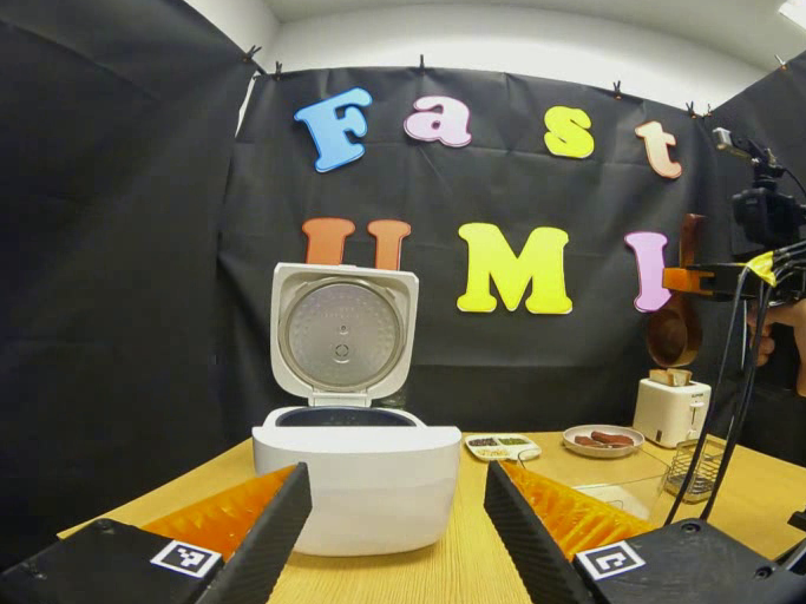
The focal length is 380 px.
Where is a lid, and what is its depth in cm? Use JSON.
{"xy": [339, 306], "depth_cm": 55.4}
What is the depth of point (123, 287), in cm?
67.8
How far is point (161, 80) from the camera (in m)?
0.65
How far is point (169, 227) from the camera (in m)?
0.80
